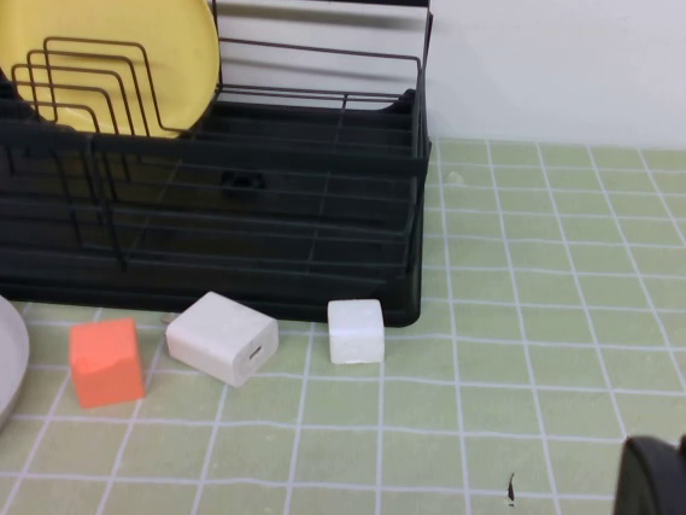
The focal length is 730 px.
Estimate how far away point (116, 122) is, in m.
0.615
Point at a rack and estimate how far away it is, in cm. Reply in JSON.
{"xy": [282, 205], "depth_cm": 60.3}
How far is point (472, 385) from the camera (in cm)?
48.4
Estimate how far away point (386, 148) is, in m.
0.673
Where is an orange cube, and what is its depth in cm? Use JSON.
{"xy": [105, 361], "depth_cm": 42.7}
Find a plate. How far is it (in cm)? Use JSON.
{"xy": [170, 21], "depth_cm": 58.8}
